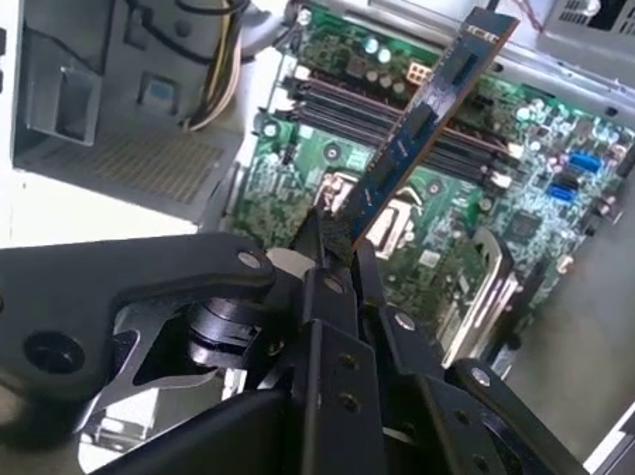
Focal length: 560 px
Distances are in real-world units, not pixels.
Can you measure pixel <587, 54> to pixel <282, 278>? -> about 243 millimetres
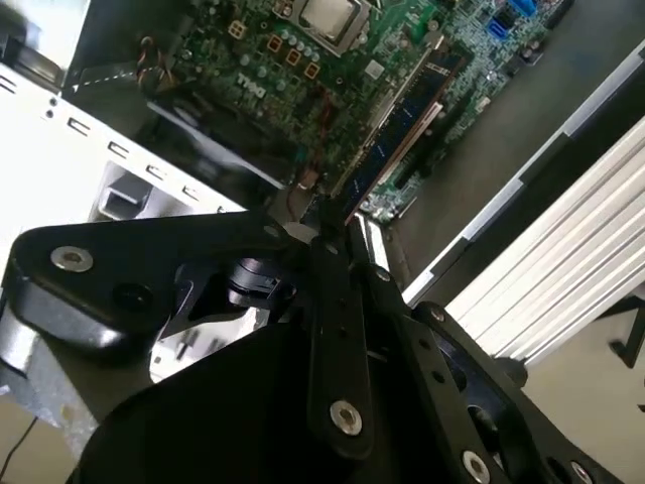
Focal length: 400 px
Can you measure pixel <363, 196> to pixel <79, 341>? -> about 106 millimetres
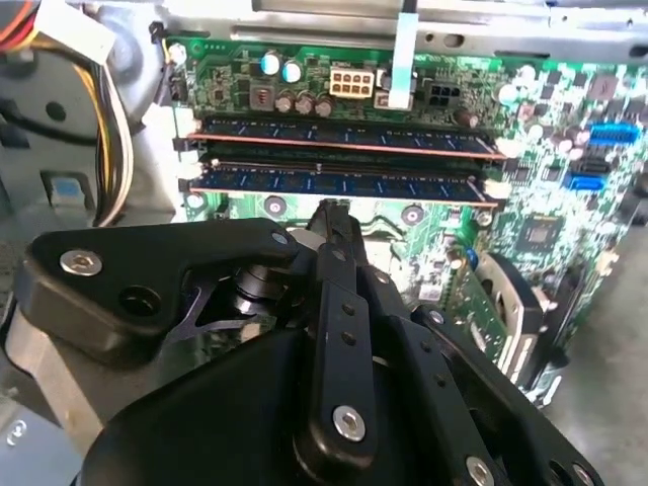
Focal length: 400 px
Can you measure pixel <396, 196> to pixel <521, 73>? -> about 79 millimetres
